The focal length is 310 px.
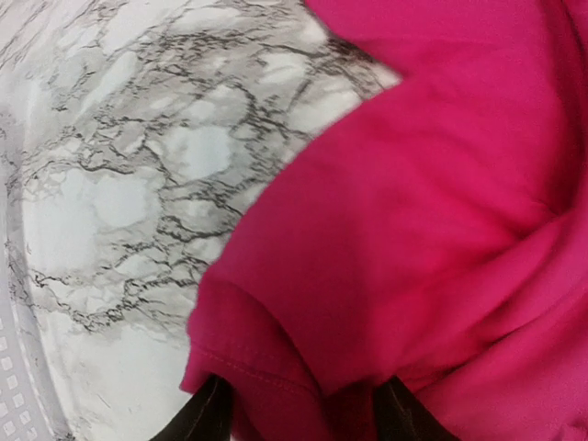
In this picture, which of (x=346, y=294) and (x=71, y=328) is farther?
(x=71, y=328)

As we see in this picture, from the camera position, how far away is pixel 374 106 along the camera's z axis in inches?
3.90

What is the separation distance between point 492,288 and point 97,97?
188 mm

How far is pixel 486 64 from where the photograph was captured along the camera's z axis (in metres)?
0.092

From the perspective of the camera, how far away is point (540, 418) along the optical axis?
8.0 centimetres

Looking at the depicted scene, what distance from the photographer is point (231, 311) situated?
0.095 metres

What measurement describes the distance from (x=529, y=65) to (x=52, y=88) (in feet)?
0.795

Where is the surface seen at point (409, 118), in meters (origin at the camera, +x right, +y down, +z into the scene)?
(0.037, -0.036, 0.096)

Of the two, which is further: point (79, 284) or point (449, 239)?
point (79, 284)

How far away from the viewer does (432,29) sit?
97mm

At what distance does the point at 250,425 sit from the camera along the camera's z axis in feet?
0.289

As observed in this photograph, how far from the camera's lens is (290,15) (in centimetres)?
11.1

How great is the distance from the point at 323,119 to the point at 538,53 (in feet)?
0.329

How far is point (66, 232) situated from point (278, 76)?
12.2 cm

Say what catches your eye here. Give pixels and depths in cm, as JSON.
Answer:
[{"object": "clothing", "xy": [413, 184], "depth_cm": 9.4}]

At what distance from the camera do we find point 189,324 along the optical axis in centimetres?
10.3

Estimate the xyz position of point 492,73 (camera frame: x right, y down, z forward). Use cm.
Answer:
(7.3, -5.8, 9.2)
